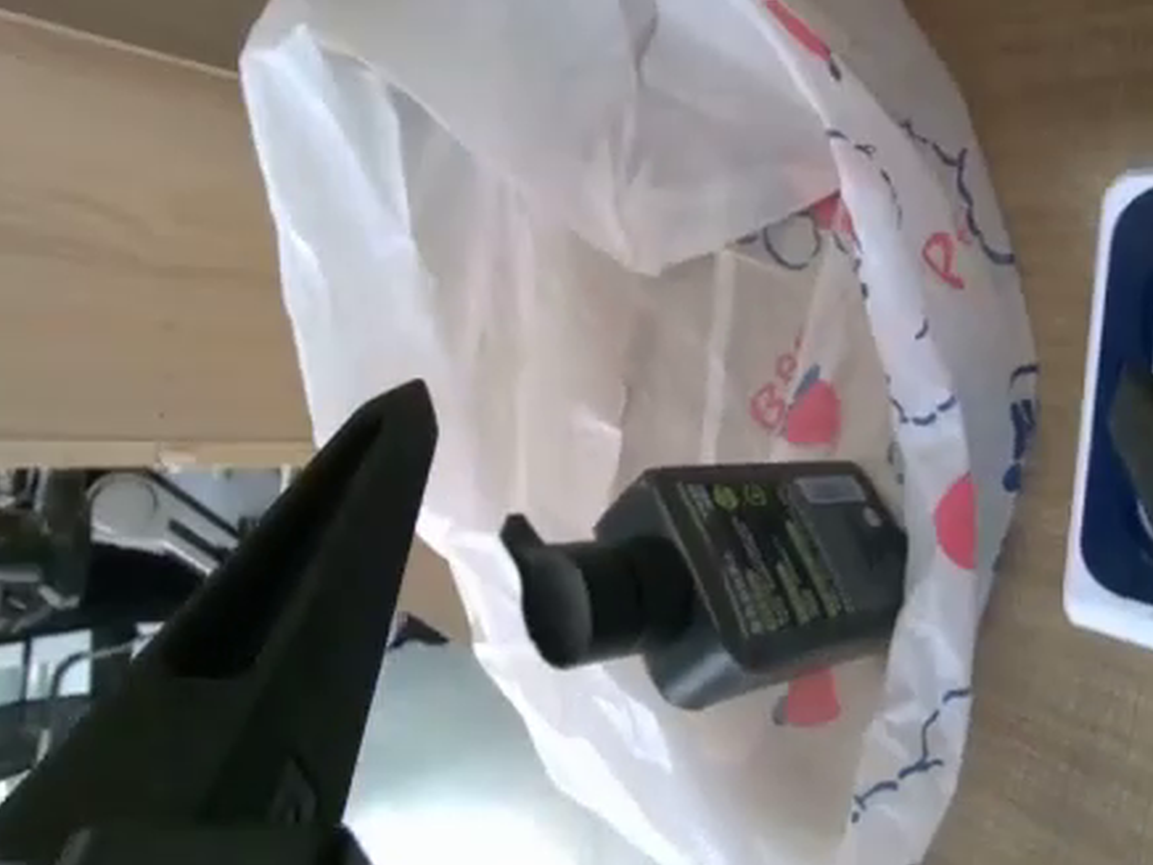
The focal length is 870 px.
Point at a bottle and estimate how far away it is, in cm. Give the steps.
Pixel: (731, 580)
Edges: (679, 468), (751, 690)
Apparent size = √((751 − 679)² + (690 − 468)²) = 233 px
Actual size ≈ 6.4 cm
Distance = focal length × actual size ÷ apparent size = 870 × 6.4 ÷ 233 = 23.9 cm
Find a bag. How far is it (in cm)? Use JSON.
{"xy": [641, 226], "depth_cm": 35.0}
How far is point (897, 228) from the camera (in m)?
0.209
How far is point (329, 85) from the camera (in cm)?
26.0
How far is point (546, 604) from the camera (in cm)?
21.3
